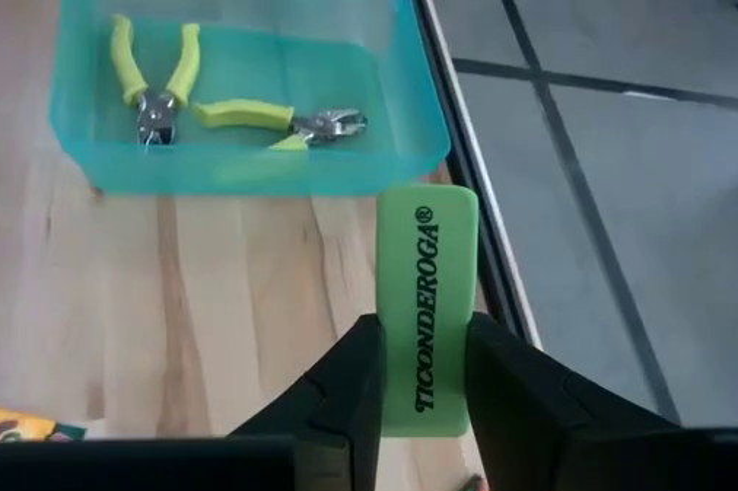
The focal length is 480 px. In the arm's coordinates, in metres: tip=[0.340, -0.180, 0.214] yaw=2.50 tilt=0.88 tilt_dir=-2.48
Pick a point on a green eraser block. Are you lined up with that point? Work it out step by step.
Green eraser block: at (426, 313)
Going straight down, the gripper lands at: (430, 340)
Error right in the picture ~ -0.005 m
Error up in the picture ~ 0.002 m
Picture right, in the arm's axes = (cos(yaw), sin(yaw)) = (cos(2.50), sin(2.50)) = (-0.801, 0.598)
Picture up, in the arm's axes = (-sin(yaw), cos(yaw)) = (-0.598, -0.801)
Move = error right * picture right + error up * picture up = -0.005 * (-0.801, 0.598) + 0.002 * (-0.598, -0.801) = (0.003, -0.005) m
Goal = tip + move = (0.340, -0.180) + (0.003, -0.005) = (0.343, -0.185) m
Distance to move = sqrt(0.003**2 + (-0.005)**2) = 0.006 m
Lined up (within 0.02 m)? 0.006 < 0.02, so yes
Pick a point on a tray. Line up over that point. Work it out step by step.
Tray: at (96, 152)
Going straight down, the gripper lands at: (430, 340)
Error right in the picture ~ -0.134 m
Error up in the picture ~ 0.143 m
Picture right, in the arm's axes = (cos(yaw), sin(yaw)) = (cos(2.50), sin(2.50)) = (-0.801, 0.598)
Picture up, in the arm's axes = (-sin(yaw), cos(yaw)) = (-0.598, -0.801)
Move = error right * picture right + error up * picture up = -0.134 * (-0.801, 0.598) + 0.143 * (-0.598, -0.801) = (0.022, -0.195) m
Goal = tip + move = (0.340, -0.180) + (0.022, -0.195) = (0.362, -0.375) m
Distance to move = sqrt(0.022**2 + (-0.195)**2) = 0.196 m
Lined up already (within 0.02 m)? 0.196 >= 0.02, so no
